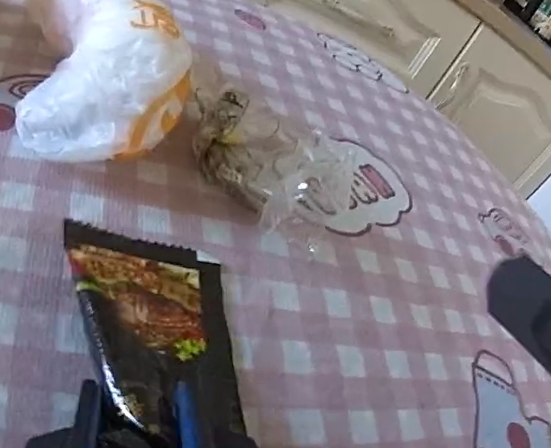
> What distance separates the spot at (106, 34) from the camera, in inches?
approximately 5.9 inches
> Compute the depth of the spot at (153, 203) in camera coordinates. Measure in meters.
approximately 0.178 meters
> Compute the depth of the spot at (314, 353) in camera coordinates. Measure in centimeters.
approximately 17.0 centimeters
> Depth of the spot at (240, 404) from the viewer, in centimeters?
approximately 13.2 centimeters
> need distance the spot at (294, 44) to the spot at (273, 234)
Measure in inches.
approximately 7.6 inches
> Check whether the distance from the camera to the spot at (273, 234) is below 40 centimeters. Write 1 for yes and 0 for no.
1
